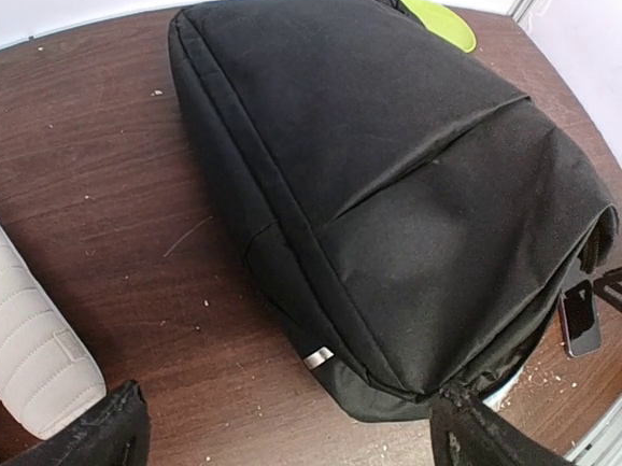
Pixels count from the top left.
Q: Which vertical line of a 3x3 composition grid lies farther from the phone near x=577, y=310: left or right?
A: left
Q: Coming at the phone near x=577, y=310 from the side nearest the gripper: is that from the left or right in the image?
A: left
